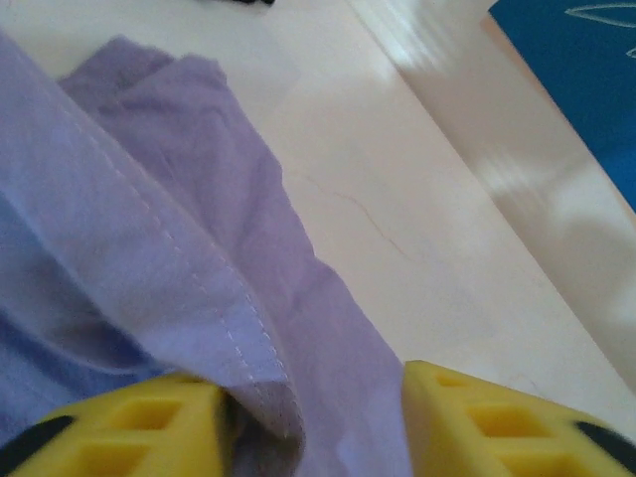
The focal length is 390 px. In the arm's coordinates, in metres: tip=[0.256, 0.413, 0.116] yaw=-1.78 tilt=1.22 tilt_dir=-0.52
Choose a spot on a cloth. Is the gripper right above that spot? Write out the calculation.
Cloth: pixel (157, 250)
Where the gripper would land: (162, 436)
Gap right in the image ≈ -0.044 m
Gap up in the image ≈ 0.021 m
Image right, in the arm's axes = (cos(yaw), sin(yaw)) = (cos(-1.78), sin(-1.78)) = (-0.208, -0.978)
Image up, in the arm's axes = (-sin(yaw), cos(yaw)) = (0.978, -0.208)
Move = gap right × image right + gap up × image up = -0.044 × (-0.208, -0.978) + 0.021 × (0.978, -0.208) = (0.030, 0.039) m
Goal = tip + move = (0.256, 0.413) + (0.030, 0.039) = (0.286, 0.452) m
Length of the move = √(0.030² + 0.039²) = 0.049 m
Lined up (within 0.02 m)? 0.049 ≥ 0.02, so no
